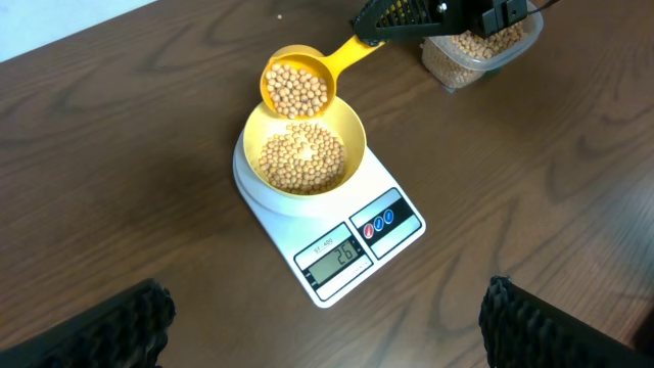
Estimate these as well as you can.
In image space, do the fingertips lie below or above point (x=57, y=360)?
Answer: above
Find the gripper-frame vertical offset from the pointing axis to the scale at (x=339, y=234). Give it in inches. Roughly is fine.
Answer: 5 inches down
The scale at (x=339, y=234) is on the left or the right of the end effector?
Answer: right
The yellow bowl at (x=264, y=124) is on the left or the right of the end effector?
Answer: left
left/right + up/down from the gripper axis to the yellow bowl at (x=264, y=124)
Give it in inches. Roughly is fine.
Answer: 3 inches left, then 1 inch down
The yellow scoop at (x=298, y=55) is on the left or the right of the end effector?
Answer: left
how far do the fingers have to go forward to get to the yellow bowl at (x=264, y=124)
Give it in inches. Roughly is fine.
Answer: 11 inches
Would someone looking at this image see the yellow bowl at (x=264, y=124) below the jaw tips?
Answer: no
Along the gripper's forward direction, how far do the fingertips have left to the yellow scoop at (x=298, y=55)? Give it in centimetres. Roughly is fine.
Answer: 22 centimetres
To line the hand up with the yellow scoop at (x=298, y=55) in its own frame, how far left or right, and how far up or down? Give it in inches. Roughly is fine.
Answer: 1 inch left, 2 inches up
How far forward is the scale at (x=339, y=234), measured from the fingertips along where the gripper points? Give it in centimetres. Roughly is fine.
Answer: 22 centimetres
